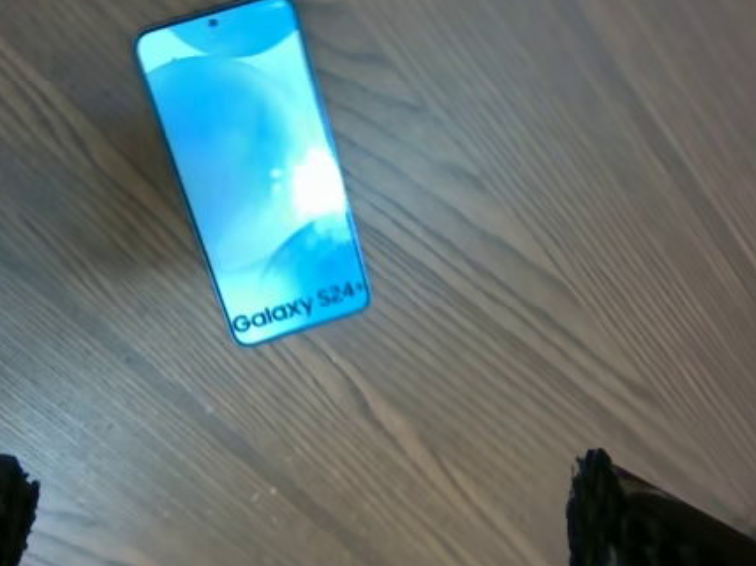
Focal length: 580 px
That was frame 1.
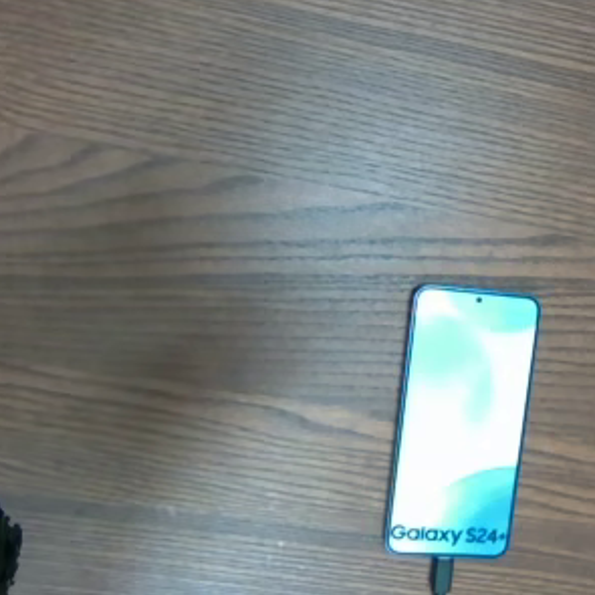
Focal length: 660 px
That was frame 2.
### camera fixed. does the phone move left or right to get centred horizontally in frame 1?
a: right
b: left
a

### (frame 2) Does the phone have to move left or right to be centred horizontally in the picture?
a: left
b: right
a

